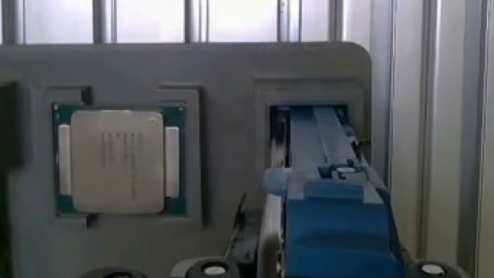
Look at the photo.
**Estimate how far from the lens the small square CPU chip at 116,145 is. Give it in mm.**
The depth is 225 mm.

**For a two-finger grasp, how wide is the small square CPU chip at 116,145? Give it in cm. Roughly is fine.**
About 4 cm.

